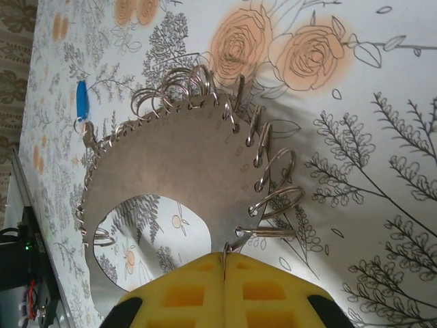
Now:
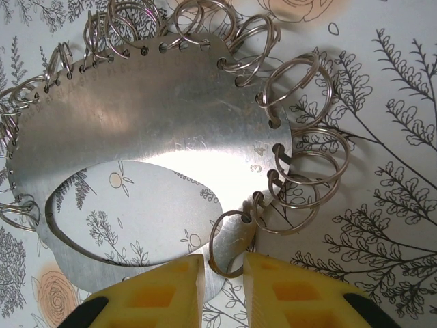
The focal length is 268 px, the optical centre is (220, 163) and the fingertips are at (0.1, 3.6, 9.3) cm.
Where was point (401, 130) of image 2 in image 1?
[405, 185]
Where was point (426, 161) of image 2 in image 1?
[434, 217]
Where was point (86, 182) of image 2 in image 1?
[156, 222]
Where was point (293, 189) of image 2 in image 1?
[311, 237]
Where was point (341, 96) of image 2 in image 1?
[348, 153]
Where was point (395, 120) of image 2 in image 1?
[399, 176]
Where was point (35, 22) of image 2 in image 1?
[126, 100]
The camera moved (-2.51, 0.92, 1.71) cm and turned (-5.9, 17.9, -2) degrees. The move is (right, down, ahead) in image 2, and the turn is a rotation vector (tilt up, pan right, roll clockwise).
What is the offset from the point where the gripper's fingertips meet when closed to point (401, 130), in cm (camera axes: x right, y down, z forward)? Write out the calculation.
Same point in image 1: (405, 185)
Lens distortion: small
With the camera's turn undone = (405, 185) rotated by (5.9, -17.9, 2) degrees = (300, 160)
Parallax in x = 300 - 401 = -101 px
Pixels from centre = 300 - 220 = 80 px
Depth = (focal length · move right - pixels from centre · move ahead) / parallax = (268 · (-2.51) - 80 · 1.71) / (-101) = (-672.68 - 136.8) / (-101) = -809.48 / (-101) = 8.0 cm
Right of the camera = (x - centre x) · depth / focal length = (401 - 220) · 8.0 / 268 = 5.4 cm
Down from the camera = (y - centre y) · depth / focal length = (130 - 163) · 8.0 / 268 = -1.0 cm
From the fingertips = (right, down, depth) - fingertips = (5.4, -1.0, 8.0) - (0.1, 3.6, 9.3) = (5.3, -4.6, -1.3) cm
Between the fingers? no
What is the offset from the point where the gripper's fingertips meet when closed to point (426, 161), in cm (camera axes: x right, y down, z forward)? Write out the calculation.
Same point in image 1: (434, 217)
Lens distortion: small
With the camera's turn undone = (434, 217) rotated by (5.9, -17.9, 2) degrees = (318, 187)
Parallax in x = 318 - 426 = -108 px
Pixels from centre = 318 - 220 = 98 px
Depth = (focal length · move right - pixels from centre · move ahead) / parallax = (268 · (-2.51) - 98 · 1.71) / (-108) = (-672.68 - 167.58) / (-108) = -840.26 / (-108) = 7.8 cm
Right of the camera = (x - centre x) · depth / focal length = (426 - 220) · 7.8 / 268 = 6.0 cm
Down from the camera = (y - centre y) · depth / focal length = (161 - 163) · 7.8 / 268 = -0.1 cm
From the fingertips = (right, down, depth) - fingertips = (6.0, -0.1, 7.8) - (0.1, 3.6, 9.3) = (5.9, -3.7, -1.5) cm
Between the fingers? no
